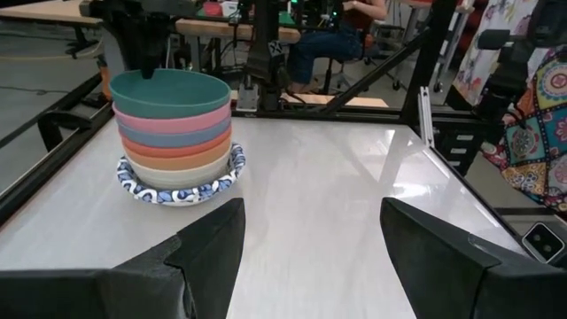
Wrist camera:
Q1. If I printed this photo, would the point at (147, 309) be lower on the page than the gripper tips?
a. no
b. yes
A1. b. yes

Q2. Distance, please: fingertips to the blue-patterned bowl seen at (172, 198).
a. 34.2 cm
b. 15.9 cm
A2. a. 34.2 cm

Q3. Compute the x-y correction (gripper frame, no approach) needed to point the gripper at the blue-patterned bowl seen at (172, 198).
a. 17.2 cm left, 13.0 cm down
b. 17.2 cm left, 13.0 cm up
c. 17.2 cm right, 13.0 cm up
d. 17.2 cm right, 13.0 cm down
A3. a. 17.2 cm left, 13.0 cm down

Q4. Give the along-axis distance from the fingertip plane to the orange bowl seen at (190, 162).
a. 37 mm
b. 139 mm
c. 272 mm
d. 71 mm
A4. c. 272 mm

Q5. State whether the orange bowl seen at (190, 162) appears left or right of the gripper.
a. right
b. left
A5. b. left

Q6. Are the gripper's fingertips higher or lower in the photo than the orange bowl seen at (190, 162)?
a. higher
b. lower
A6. b. lower

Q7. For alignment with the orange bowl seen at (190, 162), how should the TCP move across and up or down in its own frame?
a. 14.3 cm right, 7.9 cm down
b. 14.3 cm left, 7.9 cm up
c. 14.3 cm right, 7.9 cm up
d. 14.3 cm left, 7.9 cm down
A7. d. 14.3 cm left, 7.9 cm down

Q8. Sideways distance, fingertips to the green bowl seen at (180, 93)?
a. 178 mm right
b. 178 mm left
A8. b. 178 mm left

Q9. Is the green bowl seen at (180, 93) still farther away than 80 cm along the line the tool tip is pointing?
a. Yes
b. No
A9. b. No

